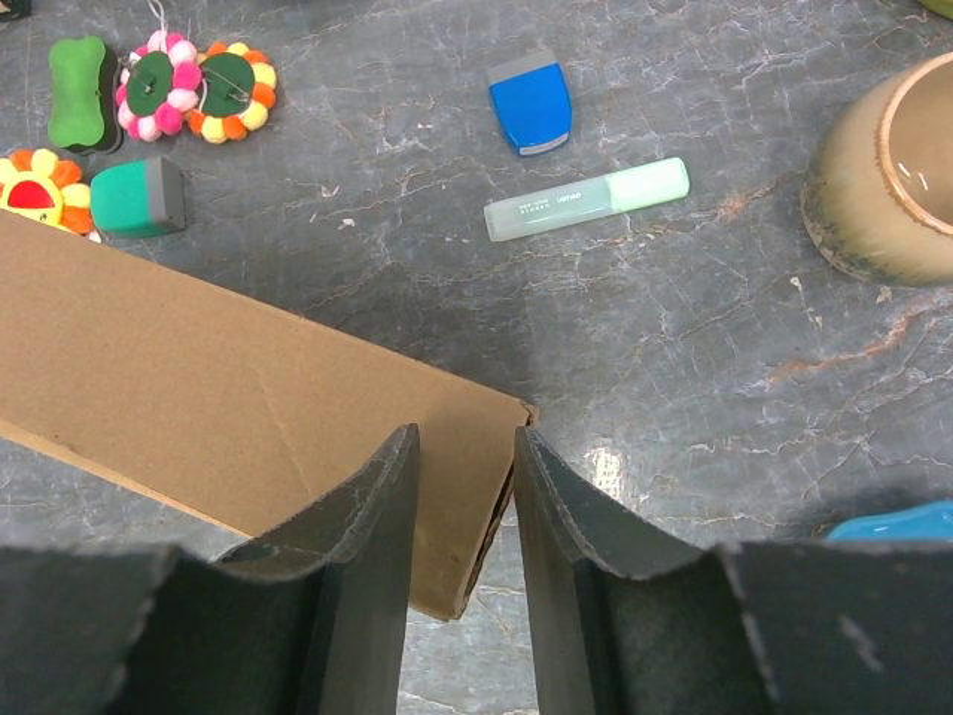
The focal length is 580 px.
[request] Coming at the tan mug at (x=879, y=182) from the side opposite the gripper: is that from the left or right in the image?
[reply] right
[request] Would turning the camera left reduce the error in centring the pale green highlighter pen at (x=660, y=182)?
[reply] no
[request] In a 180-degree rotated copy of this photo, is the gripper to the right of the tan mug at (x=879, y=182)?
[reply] yes
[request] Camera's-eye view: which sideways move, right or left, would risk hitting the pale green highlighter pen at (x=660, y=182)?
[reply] right
